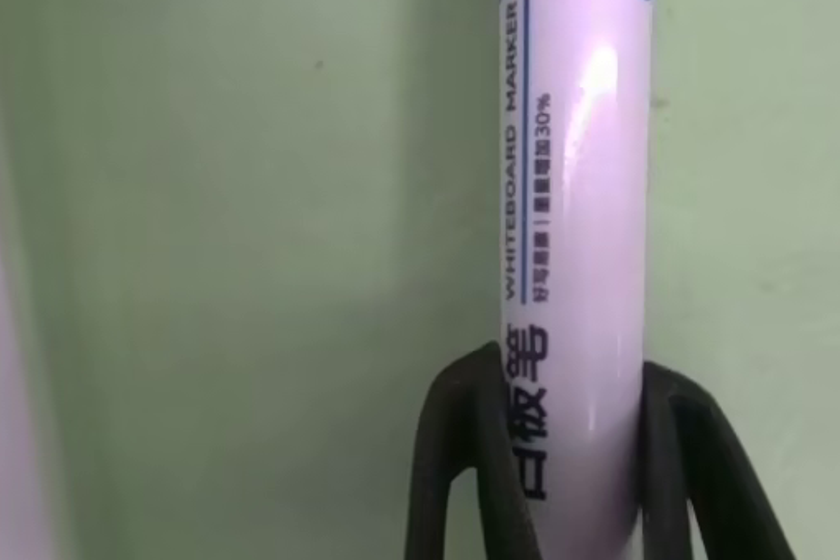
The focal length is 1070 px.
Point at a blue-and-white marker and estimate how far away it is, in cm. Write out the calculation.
Position in the image: (592, 101)
Endpoints: (504, 357), (642, 359)
Span in pixels = √((642 - 504)² + (359 - 357)²) = 138 px
Real span ≈ 2.0 cm
Depth = focal length × real span / span in pixels = 1070 × 2.0 / 138 = 15.5 cm
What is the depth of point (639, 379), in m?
0.152
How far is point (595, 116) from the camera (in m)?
0.143
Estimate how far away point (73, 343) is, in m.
0.142
